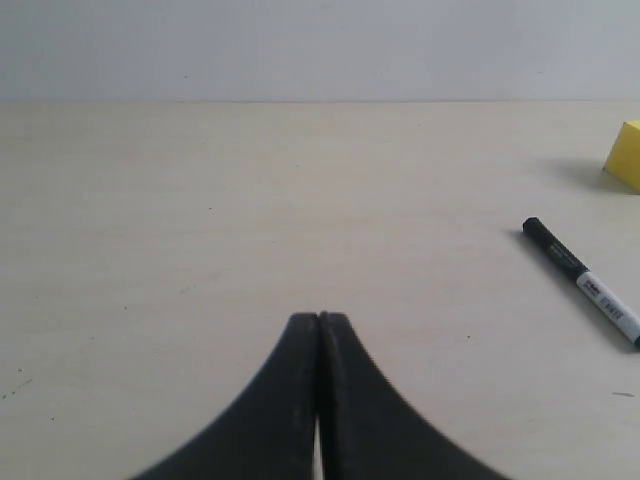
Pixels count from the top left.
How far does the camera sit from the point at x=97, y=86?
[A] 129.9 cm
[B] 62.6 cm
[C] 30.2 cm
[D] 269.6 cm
[B] 62.6 cm
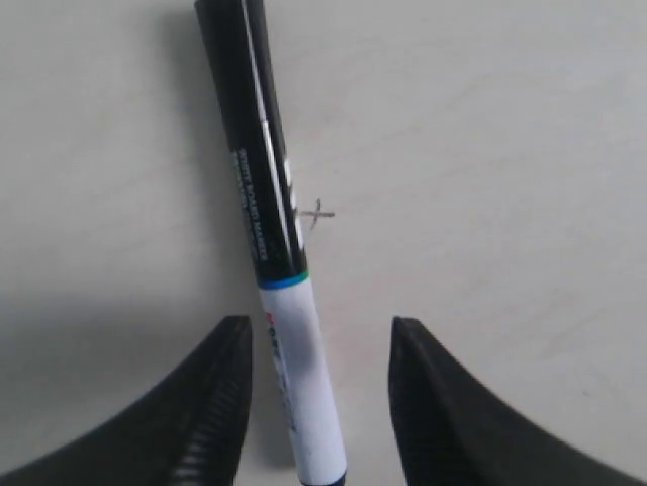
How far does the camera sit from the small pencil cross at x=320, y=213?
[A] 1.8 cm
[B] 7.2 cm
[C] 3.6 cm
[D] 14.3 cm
[D] 14.3 cm
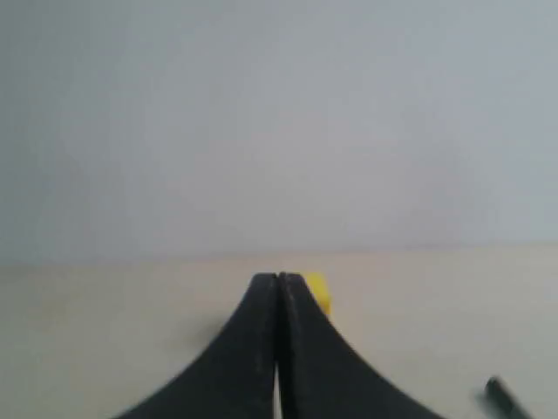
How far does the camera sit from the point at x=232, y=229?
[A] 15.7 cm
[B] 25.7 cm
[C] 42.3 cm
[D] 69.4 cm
[D] 69.4 cm
